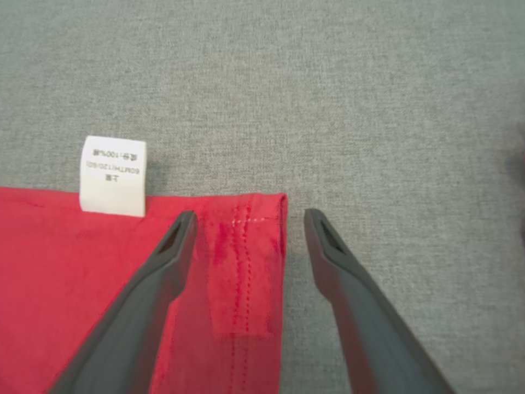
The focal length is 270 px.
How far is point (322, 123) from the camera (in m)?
0.123
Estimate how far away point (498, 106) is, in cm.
12.0
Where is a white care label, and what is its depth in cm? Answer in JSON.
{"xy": [114, 156], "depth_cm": 10.3}
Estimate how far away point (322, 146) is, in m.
0.120
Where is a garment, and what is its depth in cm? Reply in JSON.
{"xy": [14, 264], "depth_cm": 11.5}
